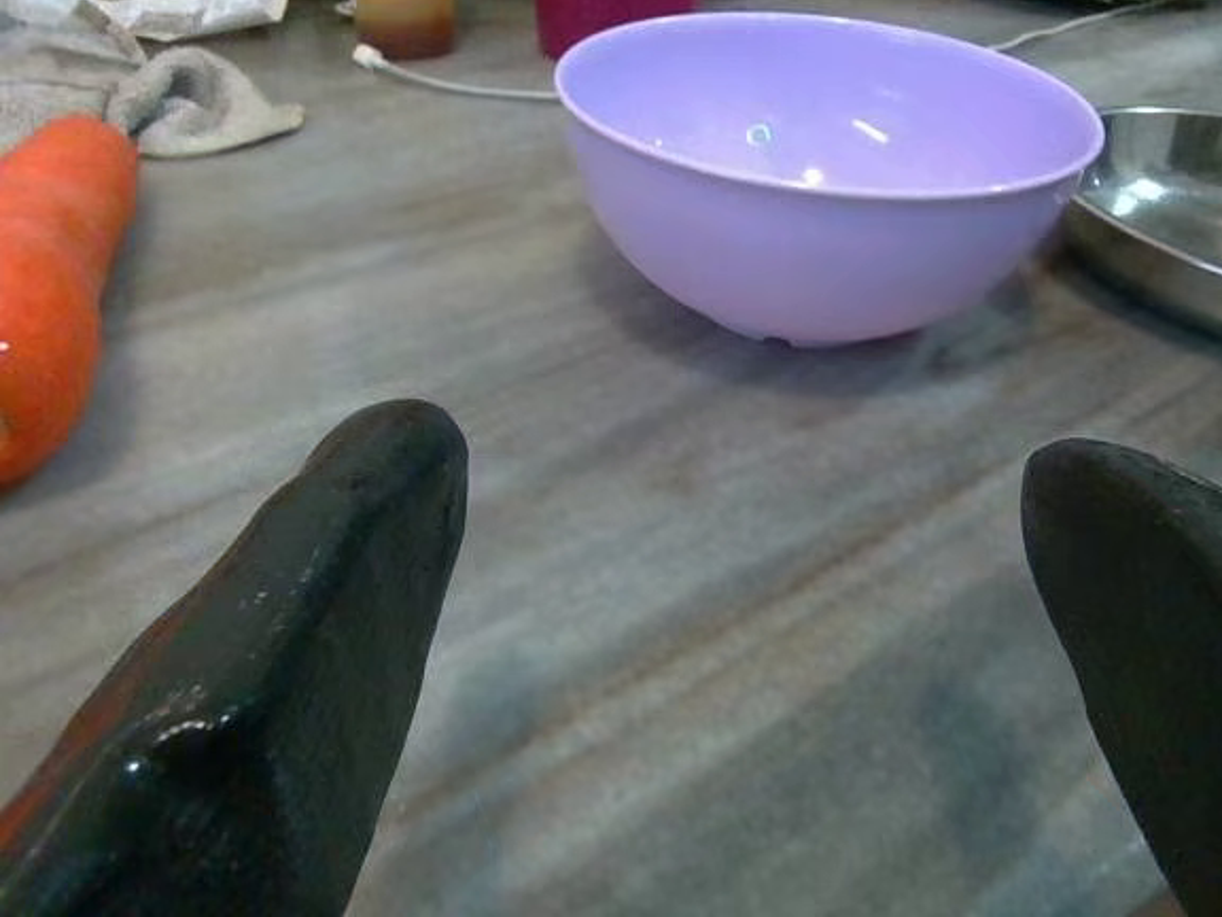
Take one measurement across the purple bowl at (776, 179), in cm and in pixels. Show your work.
Physical size ≈ 11.3 cm
Opposite edges: (584, 179), (1078, 179)
Apparent size = 1078 − 584 = 494 px
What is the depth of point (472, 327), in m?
0.236
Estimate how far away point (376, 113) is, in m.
0.365
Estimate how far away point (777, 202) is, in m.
0.176
